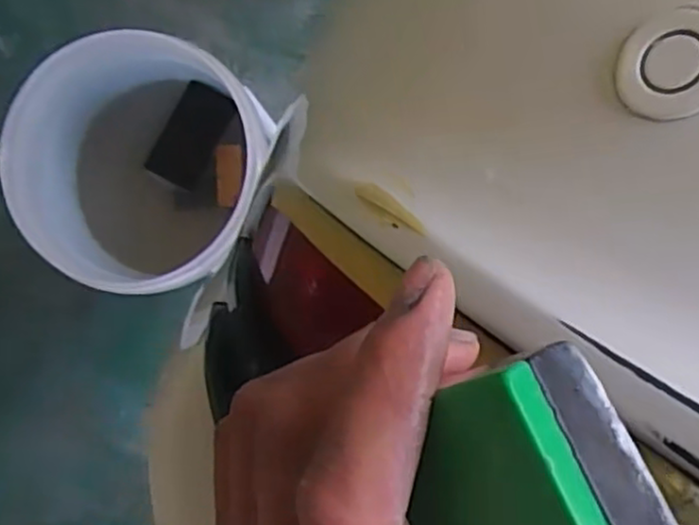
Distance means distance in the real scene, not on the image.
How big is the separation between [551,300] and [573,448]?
0.267ft

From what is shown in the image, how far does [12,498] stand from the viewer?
123.8 centimetres

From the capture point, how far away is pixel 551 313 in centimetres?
19.6

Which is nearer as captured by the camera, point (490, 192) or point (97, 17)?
point (490, 192)

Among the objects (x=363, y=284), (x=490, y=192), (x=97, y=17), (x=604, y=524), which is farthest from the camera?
(x=97, y=17)

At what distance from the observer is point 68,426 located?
126.2cm

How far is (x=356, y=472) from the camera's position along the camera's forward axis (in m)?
0.133

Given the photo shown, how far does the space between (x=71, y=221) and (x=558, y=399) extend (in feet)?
2.916

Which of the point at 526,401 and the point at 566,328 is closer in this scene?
the point at 526,401

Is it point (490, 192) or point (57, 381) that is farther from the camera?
point (57, 381)

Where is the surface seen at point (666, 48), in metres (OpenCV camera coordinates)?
(0.087, -0.059, 0.201)

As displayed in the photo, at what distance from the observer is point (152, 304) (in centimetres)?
127.8

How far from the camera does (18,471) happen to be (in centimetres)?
124.3

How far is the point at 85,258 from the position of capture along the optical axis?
0.886m

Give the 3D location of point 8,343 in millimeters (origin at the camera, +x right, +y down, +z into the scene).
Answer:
(-601, 142, 1288)

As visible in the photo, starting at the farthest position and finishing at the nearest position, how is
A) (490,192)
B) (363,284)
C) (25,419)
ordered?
(25,419) > (363,284) > (490,192)

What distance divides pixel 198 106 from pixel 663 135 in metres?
0.843

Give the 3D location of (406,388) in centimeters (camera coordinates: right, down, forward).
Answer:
(1.0, 2.3, 13.4)

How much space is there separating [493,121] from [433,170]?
2.5 cm

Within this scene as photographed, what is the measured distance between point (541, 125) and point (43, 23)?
1070mm

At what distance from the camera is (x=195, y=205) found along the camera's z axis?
972mm

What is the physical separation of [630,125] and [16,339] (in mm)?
1286

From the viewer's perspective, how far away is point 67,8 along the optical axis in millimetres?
1115
